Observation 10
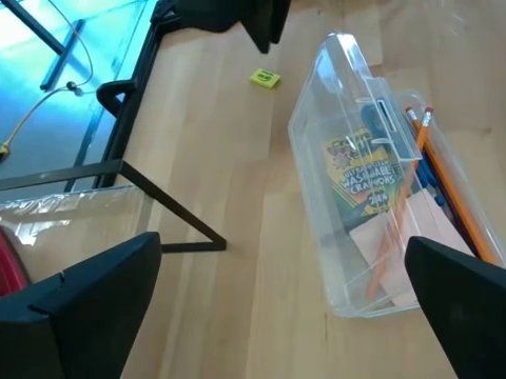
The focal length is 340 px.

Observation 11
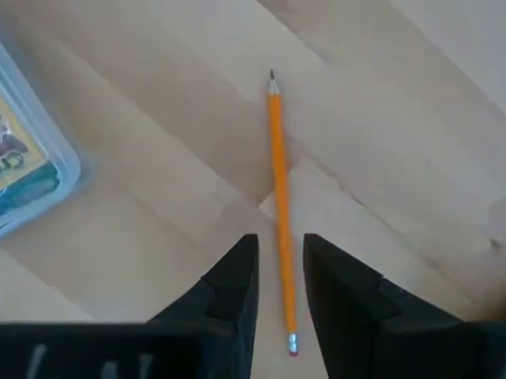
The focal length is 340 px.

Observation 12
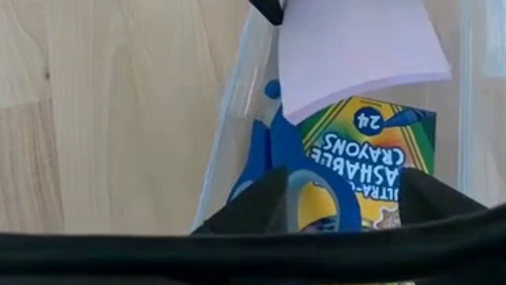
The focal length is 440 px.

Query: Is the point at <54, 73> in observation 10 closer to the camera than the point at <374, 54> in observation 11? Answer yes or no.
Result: No
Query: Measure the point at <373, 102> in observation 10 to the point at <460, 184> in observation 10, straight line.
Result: Around 17 centimetres
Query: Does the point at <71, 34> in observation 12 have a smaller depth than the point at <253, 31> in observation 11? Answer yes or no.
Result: No
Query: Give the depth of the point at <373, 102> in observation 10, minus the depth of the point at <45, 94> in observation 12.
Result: -5 centimetres
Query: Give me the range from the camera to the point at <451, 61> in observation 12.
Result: Around 27 centimetres
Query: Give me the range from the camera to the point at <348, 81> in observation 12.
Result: Around 16 centimetres
